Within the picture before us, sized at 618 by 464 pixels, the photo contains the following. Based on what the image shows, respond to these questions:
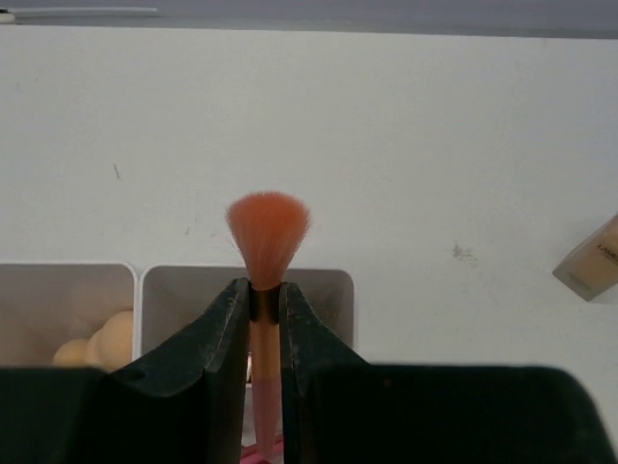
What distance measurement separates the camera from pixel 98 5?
0.497 m

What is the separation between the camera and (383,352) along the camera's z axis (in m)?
0.314

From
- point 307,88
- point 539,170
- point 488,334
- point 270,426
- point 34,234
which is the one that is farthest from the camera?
point 307,88

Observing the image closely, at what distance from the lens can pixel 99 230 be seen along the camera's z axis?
352 mm

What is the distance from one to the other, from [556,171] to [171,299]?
344 mm

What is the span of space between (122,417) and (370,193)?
0.349 metres

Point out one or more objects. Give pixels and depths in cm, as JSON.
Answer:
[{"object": "brush", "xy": [266, 227], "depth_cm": 13.3}]

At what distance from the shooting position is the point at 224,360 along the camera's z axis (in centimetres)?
8.4

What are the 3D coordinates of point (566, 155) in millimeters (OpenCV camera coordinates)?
(226, -67, 407)

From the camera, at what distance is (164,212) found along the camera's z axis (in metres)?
0.362

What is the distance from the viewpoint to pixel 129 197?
1.207ft

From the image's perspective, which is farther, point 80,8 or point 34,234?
point 80,8

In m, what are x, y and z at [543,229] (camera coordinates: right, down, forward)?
(0.187, -0.002, 0.369)

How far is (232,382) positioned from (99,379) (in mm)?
64

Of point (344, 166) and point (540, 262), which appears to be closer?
point (540, 262)

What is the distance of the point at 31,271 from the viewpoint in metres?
0.199

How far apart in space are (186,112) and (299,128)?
0.351 feet

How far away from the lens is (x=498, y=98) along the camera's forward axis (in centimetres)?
43.8
